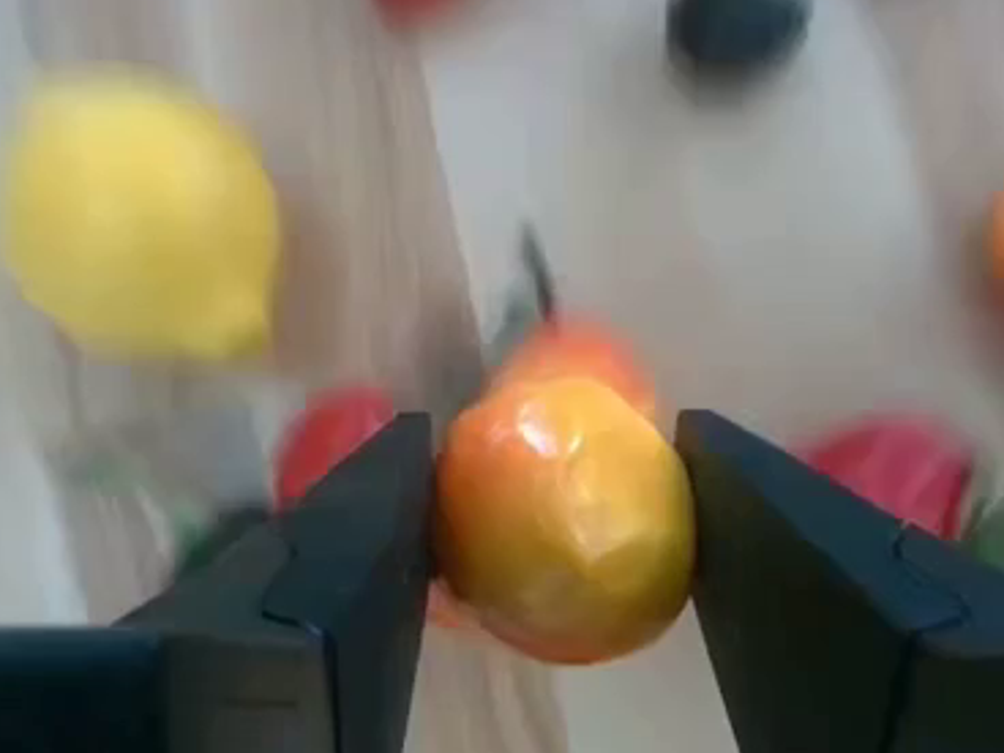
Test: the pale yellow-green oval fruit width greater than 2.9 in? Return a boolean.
False
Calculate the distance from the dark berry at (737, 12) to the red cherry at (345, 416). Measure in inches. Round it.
Approx. 4 in
